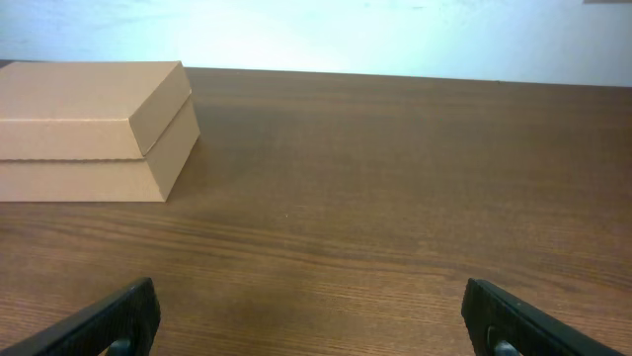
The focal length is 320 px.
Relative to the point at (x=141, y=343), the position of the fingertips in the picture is higher.
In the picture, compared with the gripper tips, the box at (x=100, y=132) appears higher.
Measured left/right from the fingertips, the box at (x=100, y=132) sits 19 cm to the left.
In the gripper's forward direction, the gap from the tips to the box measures 19 cm.
